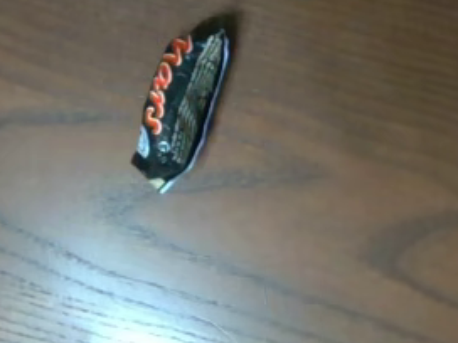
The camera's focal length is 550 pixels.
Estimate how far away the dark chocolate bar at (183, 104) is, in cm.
25.8
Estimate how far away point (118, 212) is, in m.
0.282
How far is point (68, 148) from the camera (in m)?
0.279
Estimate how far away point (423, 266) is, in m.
0.279
